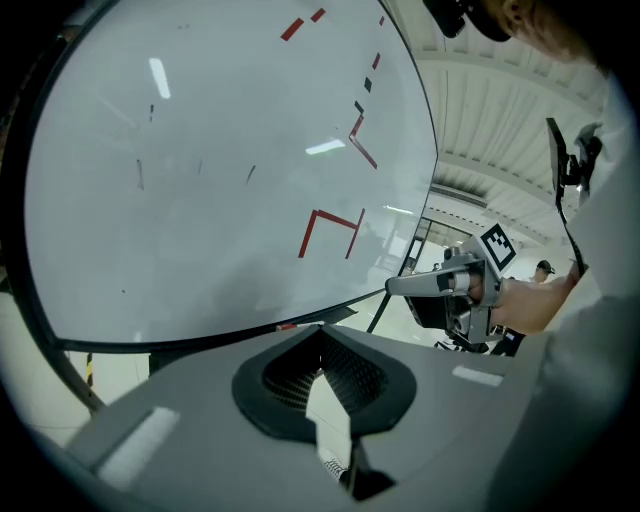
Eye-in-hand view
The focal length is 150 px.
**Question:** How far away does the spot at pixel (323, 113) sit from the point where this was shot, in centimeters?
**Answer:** roughly 17.0 centimeters

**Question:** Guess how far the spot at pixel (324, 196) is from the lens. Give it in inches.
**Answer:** roughly 9.3 inches

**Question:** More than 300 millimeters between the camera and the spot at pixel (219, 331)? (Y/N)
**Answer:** N

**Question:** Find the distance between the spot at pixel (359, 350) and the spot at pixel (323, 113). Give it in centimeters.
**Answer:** roughly 27.1 centimeters

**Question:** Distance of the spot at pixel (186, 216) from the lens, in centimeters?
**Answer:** roughly 11.9 centimeters

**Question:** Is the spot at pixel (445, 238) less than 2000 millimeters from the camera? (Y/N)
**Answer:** N

